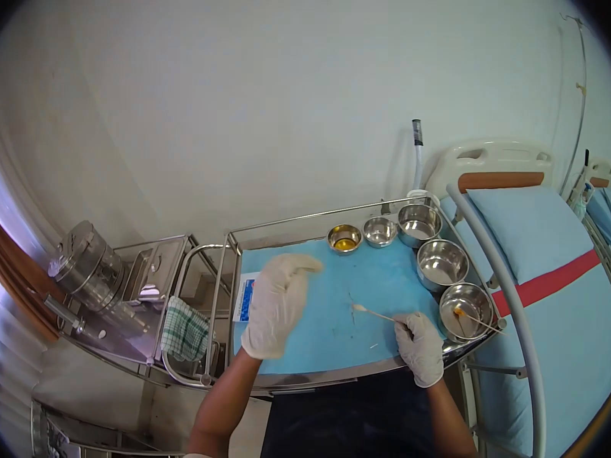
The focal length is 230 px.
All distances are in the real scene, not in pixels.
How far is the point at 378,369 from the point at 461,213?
505 mm

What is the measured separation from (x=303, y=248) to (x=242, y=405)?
39.3 centimetres

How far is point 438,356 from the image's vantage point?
0.326 m

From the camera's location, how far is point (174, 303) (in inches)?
19.22

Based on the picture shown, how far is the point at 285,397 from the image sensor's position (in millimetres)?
542

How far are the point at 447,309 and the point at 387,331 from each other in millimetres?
138

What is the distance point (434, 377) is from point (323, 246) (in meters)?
0.396

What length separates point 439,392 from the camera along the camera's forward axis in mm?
274

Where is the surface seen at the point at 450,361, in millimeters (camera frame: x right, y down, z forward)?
(433, 388, 512)

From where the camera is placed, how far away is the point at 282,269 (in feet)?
0.962

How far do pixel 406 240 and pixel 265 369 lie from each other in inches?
16.86

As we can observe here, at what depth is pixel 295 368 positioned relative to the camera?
0.380 m

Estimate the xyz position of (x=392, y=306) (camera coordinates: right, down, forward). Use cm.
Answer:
(17.7, 15.6, 43.1)

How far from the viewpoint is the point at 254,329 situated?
0.275 m

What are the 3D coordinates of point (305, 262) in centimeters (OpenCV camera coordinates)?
(0.0, 4.5, 31.2)

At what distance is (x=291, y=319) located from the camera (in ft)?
0.873

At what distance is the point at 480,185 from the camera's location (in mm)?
758
